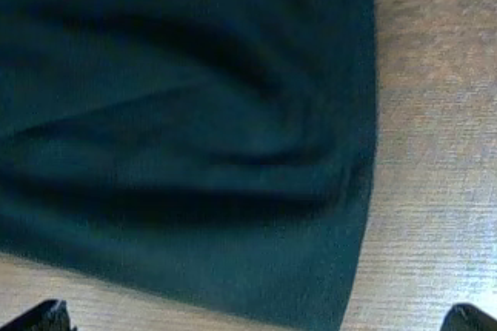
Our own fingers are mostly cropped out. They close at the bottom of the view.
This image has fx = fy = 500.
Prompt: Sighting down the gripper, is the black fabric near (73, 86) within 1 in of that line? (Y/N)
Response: N

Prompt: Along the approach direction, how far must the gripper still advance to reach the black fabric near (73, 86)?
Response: 83 mm

